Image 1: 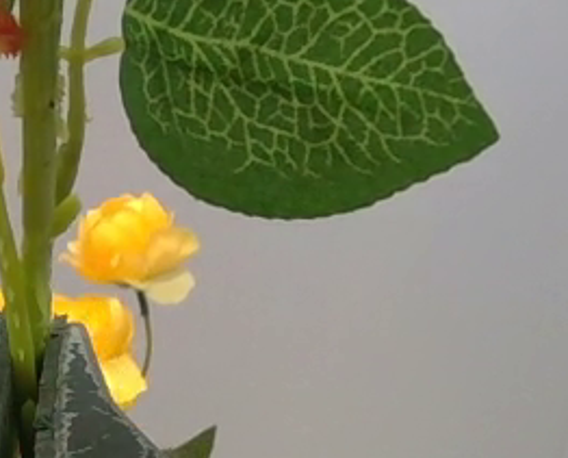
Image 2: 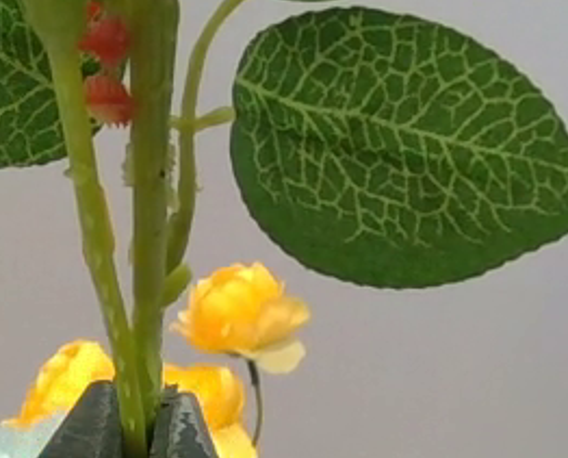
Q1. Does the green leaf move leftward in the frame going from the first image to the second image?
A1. no

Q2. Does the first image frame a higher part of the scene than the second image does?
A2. no

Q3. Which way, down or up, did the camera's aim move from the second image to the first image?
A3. down

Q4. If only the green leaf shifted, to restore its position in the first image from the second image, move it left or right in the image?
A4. left

